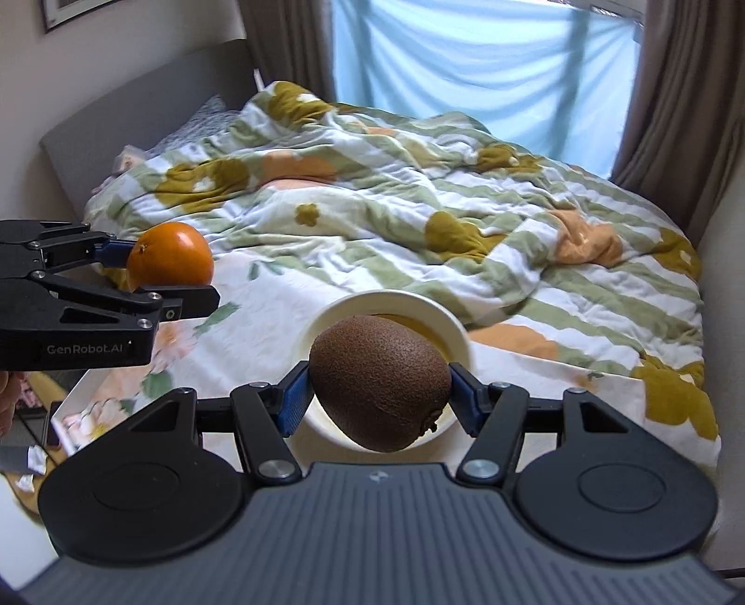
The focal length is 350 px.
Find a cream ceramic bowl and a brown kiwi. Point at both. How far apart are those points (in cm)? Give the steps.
Cream ceramic bowl: at (417, 307), depth ~ 40.9 cm
Brown kiwi: at (381, 381), depth ~ 11.1 cm
Difference in the image plane ~ 4.7 cm
Depth difference = 40.9 - 11.1 = 29.8 cm
Distance = sqrt(difference in the image plane**2 + depth difference**2) = sqrt(4.7**2 + 29.8**2) = 30.2 cm
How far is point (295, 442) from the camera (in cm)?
32.5
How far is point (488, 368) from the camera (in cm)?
38.5
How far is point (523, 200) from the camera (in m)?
0.870
